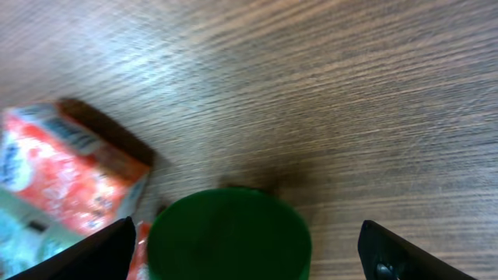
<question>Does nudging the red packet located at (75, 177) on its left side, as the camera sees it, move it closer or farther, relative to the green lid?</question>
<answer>closer</answer>
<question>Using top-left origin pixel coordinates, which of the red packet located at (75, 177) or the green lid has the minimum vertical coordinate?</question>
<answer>the red packet</answer>
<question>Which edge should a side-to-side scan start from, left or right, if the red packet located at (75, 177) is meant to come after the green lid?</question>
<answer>right</answer>
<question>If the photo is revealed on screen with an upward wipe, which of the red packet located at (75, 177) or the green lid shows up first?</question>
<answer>the green lid</answer>
